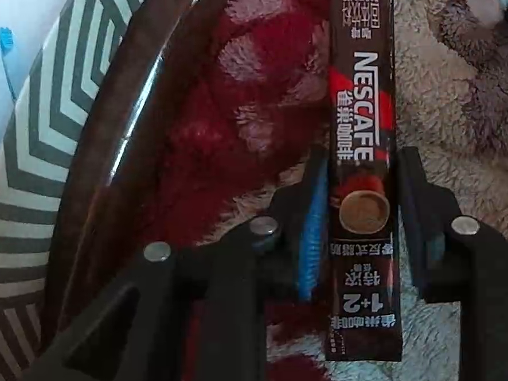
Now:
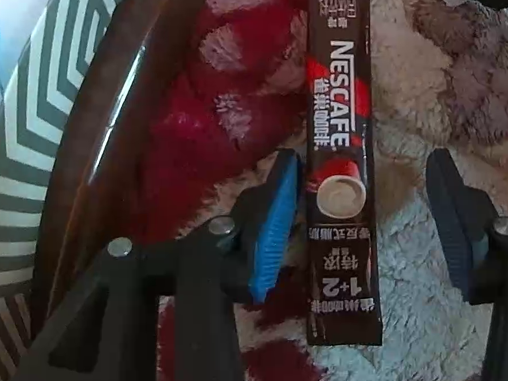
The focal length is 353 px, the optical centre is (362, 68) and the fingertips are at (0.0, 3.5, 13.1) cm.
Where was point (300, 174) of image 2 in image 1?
[328, 185]
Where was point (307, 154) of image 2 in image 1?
[330, 168]
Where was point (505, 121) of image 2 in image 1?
out of view
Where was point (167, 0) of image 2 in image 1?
[186, 8]
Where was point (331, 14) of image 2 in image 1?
[354, 24]
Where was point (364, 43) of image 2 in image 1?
[388, 55]
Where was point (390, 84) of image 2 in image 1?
[414, 95]
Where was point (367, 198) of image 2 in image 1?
[391, 214]
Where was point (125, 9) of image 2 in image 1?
[142, 17]
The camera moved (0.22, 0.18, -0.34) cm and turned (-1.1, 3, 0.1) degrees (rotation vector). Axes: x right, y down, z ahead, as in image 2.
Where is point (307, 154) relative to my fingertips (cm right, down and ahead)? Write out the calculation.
In image 1: (330, 168)
Lens distortion: small
Without the rotation = (330, 168) rotated by (1.1, -3, -0.1) degrees = (312, 161)
Shift in y = 161 - 154 = 7 px, too small to triangulate
Depth ≈ 11.7 cm
Right of the camera = (x - centre x) · depth / focal length = (307 - 362) · 11.7 / 353 = -1.8 cm
Down from the camera = (y - centre y) · depth / focal length = (154 - 68) · 11.7 / 353 = 2.9 cm
From the fingertips = (right, down, depth) - fingertips = (-1.8, 2.9, 11.7) - (0.0, 3.5, 13.1) = (-1.8, -0.6, -1.4) cm
Between the fingers? yes
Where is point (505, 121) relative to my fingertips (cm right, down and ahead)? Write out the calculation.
In image 1: out of view, so can't triangulate
Depth ≈ 13.8 cm
Right of the camera ≈ 6.0 cm
Down from the camera ≈ 2.2 cm
From the fingertips = (right, down, depth) - fingertips = (6.0, 2.2, 13.8) - (0.0, 3.5, 13.1) = (6.0, -1.3, 0.7) cm
Between the fingers? no
